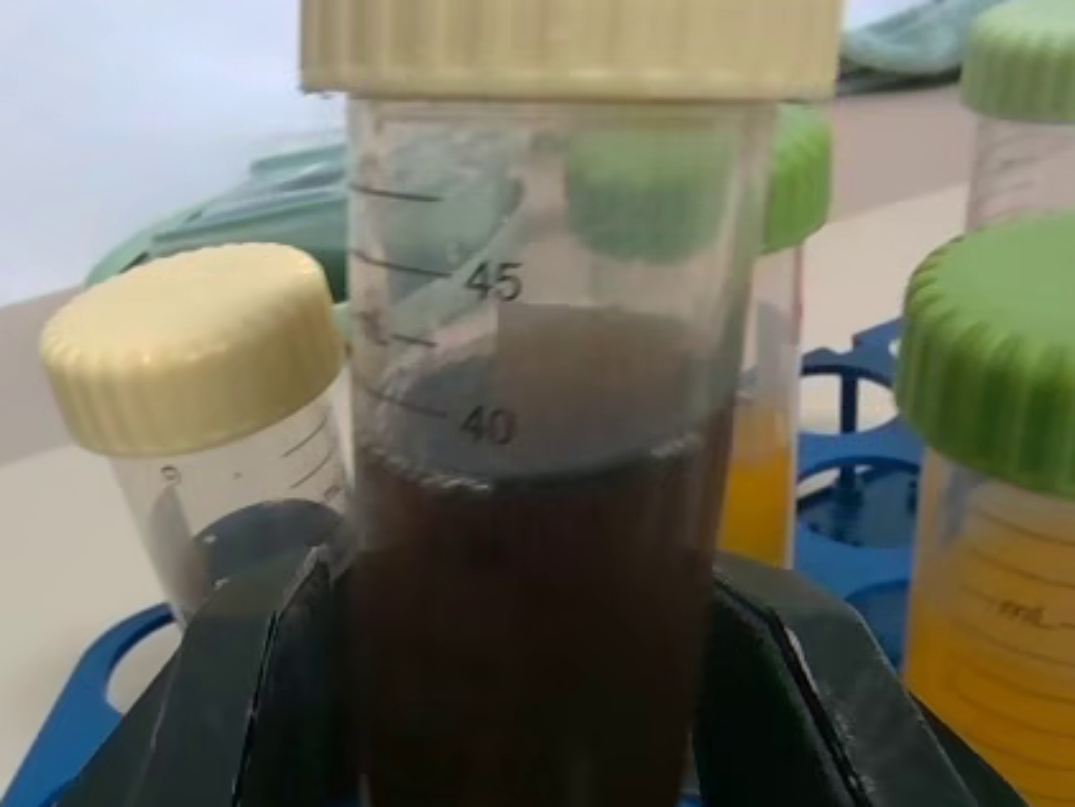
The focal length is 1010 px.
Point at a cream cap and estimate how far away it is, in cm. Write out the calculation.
Location: (205, 346)
Endpoints: (51, 387), (331, 317)
Span in pixels = sqrt((331 - 51)^2 + (387 - 317)^2) = 289 px
True span: about 3.3 cm
Depth = focal length * true span / span in pixels = 1010 * 3.3 / 289 = 11.5 cm
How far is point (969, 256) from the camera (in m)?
0.091
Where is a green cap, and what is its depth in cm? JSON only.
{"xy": [1060, 348], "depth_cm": 7.6}
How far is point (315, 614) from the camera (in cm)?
9.8
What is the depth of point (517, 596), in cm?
7.0
